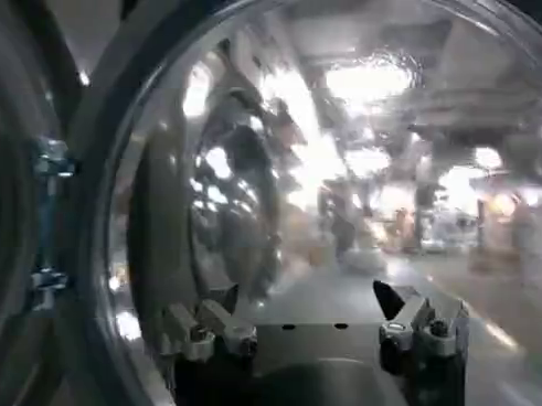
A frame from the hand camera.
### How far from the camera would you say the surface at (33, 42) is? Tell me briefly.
Relative to the camera, the surface at (33, 42) sits at a depth of 36.1 cm.

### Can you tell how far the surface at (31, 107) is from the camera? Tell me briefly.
From where the picture was taken, the surface at (31, 107) is about 36.3 cm away.

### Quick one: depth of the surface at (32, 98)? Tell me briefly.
The surface at (32, 98) has a depth from the camera of 36.4 cm.

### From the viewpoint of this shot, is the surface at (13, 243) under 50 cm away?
yes

